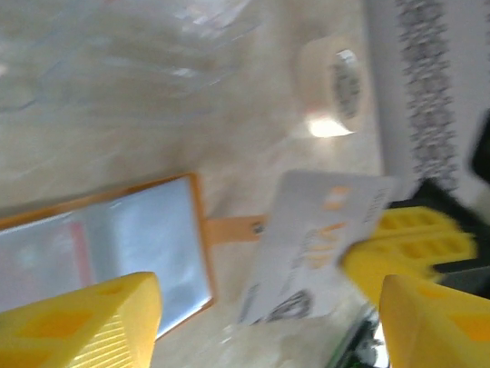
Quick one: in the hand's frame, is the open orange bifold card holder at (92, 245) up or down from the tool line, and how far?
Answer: 2.2 in down
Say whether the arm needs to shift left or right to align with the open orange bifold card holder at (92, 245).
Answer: left
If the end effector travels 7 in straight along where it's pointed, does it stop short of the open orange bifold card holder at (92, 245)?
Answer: no
